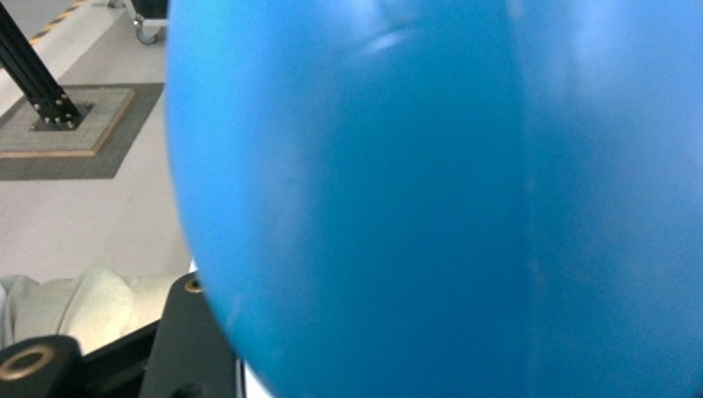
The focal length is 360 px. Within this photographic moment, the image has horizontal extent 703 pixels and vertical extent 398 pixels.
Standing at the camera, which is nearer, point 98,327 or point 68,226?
point 98,327

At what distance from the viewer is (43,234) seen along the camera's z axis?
3.367 ft

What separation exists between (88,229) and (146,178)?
226 millimetres

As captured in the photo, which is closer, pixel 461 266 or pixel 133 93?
pixel 461 266

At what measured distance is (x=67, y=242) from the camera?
1007 mm

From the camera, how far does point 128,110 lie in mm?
1404

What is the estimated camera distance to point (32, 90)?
48.03 inches

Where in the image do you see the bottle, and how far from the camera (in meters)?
(431, 191), 0.044 meters

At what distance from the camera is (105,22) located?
6.060ft

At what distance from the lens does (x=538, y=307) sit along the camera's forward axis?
0.150 ft

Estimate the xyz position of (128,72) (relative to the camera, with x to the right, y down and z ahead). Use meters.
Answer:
(-0.966, -0.549, 1.552)

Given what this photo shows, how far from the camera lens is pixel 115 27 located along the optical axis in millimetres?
1828

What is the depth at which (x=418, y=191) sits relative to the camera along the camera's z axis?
4.4cm

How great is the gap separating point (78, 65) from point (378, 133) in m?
2.04

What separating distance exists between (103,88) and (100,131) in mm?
295

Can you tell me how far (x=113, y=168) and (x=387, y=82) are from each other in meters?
1.41

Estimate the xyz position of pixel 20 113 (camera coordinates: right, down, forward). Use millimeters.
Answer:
(-1244, -321, 1349)

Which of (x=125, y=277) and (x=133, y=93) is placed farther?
(x=133, y=93)
